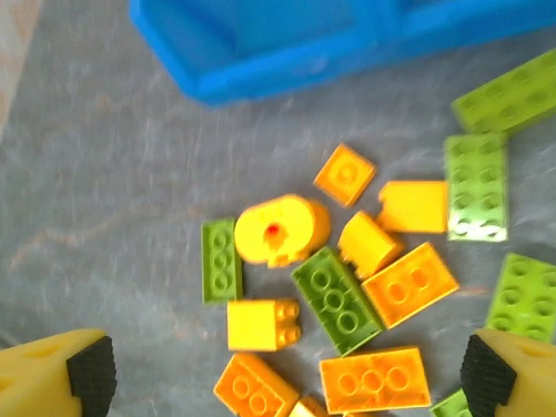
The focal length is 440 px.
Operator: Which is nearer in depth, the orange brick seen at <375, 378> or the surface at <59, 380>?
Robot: surface at <59, 380>
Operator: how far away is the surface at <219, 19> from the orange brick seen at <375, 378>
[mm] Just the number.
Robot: 297
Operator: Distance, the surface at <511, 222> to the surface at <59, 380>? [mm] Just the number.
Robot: 256
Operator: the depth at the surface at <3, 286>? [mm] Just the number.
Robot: 496
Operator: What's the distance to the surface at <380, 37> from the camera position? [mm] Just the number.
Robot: 253
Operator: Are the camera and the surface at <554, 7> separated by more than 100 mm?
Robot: Yep
